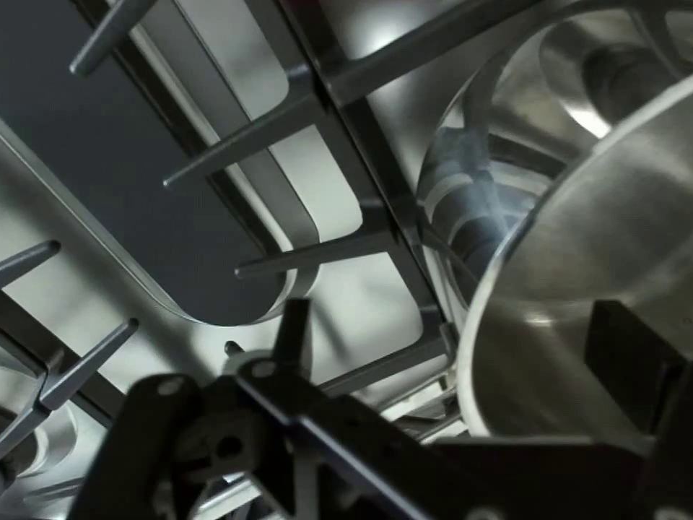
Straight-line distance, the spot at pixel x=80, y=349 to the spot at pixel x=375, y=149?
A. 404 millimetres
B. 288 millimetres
B. 288 millimetres
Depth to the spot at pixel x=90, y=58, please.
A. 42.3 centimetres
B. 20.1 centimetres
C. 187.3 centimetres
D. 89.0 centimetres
B. 20.1 centimetres
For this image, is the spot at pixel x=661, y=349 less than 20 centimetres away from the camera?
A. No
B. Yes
B. Yes
